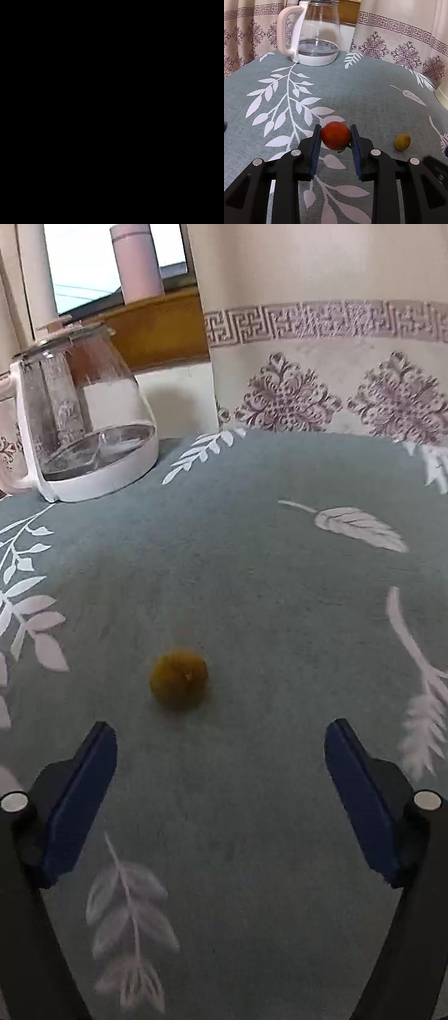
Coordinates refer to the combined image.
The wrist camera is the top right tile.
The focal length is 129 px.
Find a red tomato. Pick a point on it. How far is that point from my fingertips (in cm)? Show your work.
Where the fingertips would meet: pixel (334, 130), depth: about 13.1 cm
Red tomato: pixel (335, 135), depth: about 10.5 cm
Ahead = object depth - fingertip depth = 10.5 - 13.1 = -2.6 cm
Right of the fingertips: about 0.1 cm
Down from the fingertips: about -0.2 cm
Straight-line distance = sqrt(ahead^2 + right^2 + down^2) = sqrt((-2.6)^2 + 0.1^2 + (-0.2)^2) = 2.6 cm
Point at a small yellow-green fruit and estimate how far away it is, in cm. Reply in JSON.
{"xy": [402, 142], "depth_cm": 16.5}
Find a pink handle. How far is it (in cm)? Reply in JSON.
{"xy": [281, 30], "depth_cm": 25.2}
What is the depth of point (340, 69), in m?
0.349
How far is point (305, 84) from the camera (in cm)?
26.4
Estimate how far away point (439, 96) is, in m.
0.324
